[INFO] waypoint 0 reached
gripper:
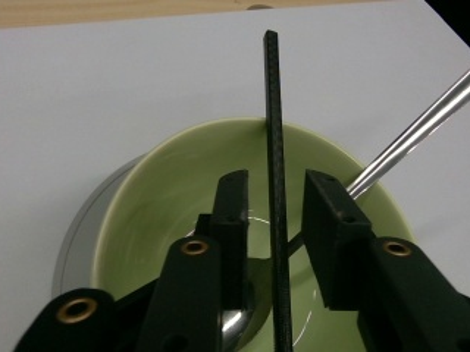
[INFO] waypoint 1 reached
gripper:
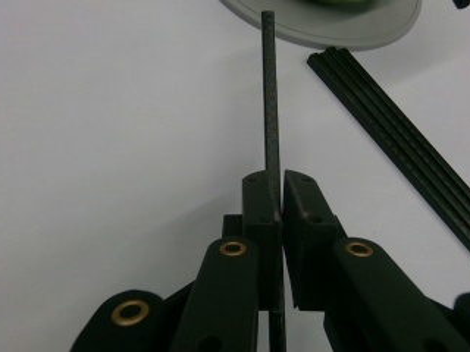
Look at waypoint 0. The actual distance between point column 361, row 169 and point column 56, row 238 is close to 15 centimetres.
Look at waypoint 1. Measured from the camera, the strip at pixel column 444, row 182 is 15 centimetres away.
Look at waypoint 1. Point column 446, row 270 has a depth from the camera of 14 centimetres.
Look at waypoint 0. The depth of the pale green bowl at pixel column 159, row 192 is 13 centimetres.
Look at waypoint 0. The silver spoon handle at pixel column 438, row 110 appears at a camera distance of 13 centimetres.
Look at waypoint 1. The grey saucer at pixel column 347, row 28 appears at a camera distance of 19 centimetres.
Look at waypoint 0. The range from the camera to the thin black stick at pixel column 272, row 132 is 12 centimetres.
